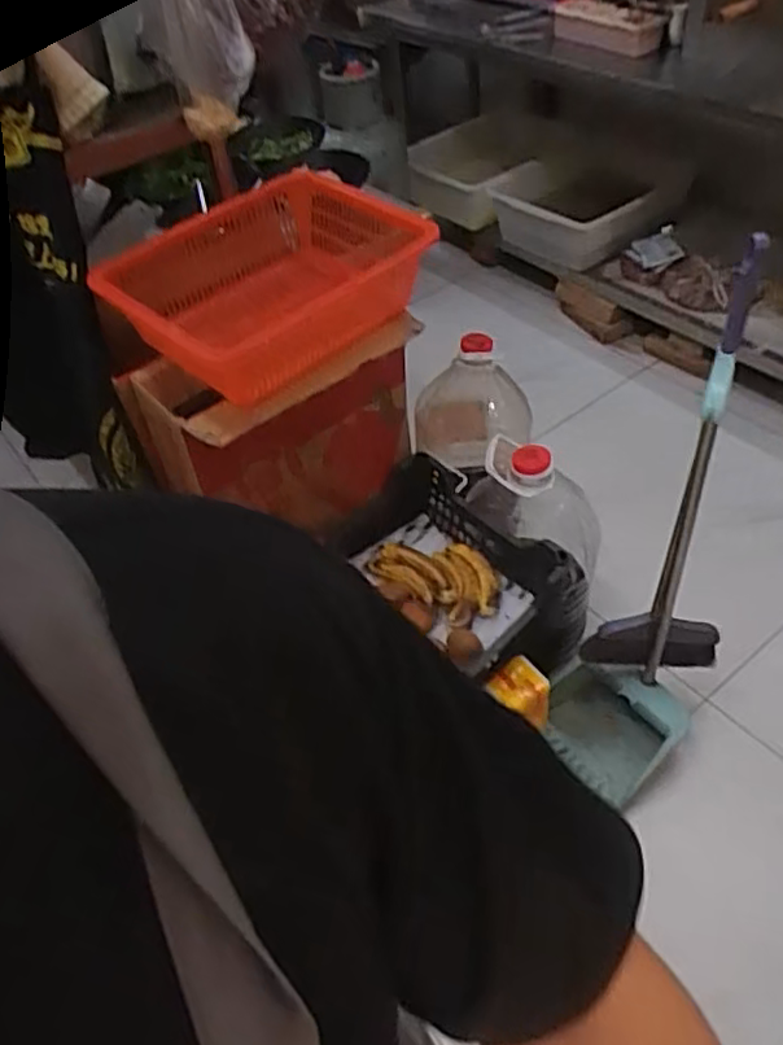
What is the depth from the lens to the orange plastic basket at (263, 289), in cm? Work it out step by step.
Opposite edges: (152, 348), (422, 214)
Physical size across the view ≈ 41.9 cm
Apparent size = √((422 - 152)² + (348 - 214)²) = 301 px
Focal length ≈ 780 px
Distance from the camera = focal length × physical size / apparent size = 780 × 41.9 / 301 = 108.6 cm
